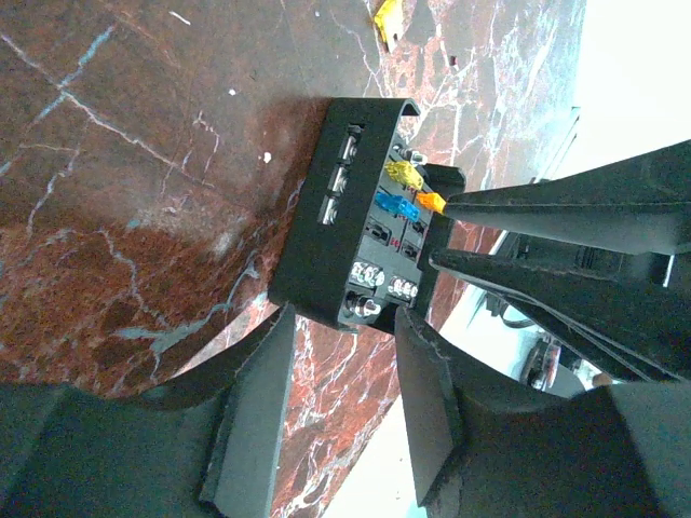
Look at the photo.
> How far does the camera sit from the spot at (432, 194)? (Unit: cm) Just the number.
18.9
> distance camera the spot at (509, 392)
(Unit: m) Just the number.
0.074
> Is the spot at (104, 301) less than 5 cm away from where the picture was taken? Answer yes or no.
no
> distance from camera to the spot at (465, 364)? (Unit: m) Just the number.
0.093
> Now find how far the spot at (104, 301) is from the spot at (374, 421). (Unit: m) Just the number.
0.205
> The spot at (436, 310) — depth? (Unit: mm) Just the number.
320
